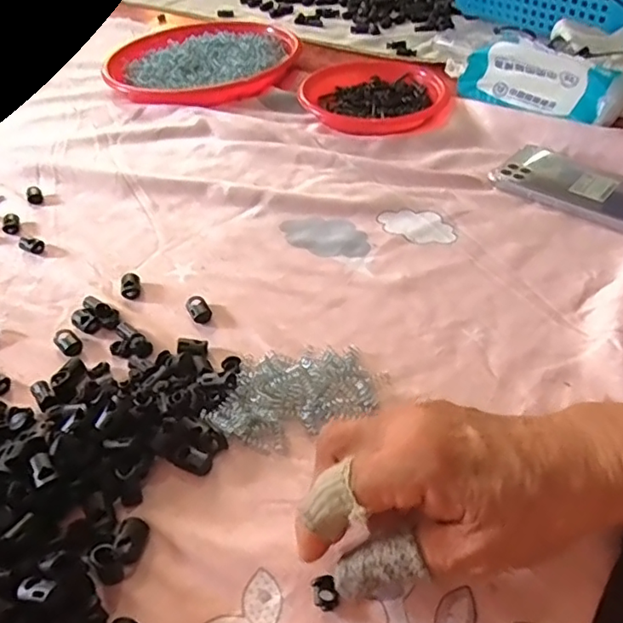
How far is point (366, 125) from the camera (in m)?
0.660
